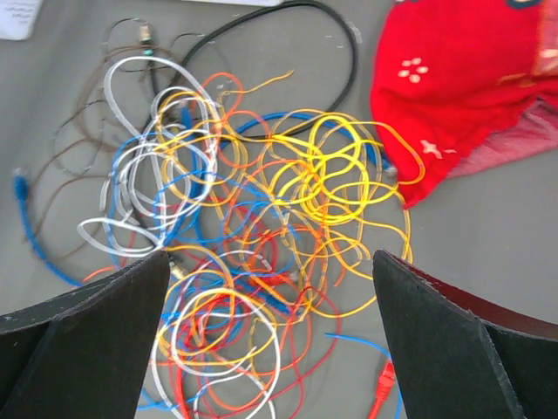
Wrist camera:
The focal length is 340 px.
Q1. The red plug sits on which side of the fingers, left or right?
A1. right

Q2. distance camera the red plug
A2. 31.8 cm

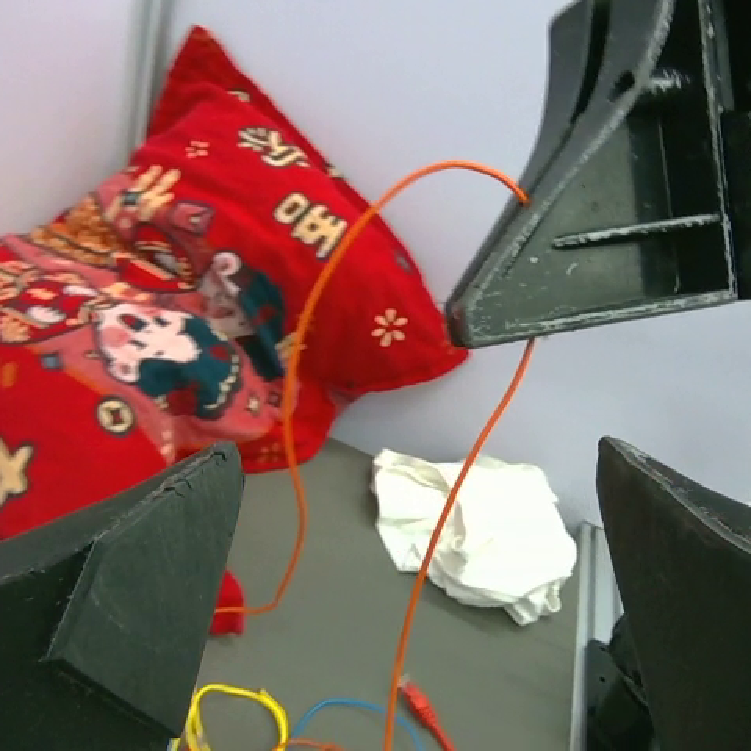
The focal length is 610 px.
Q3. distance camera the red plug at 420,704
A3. 49.0 cm

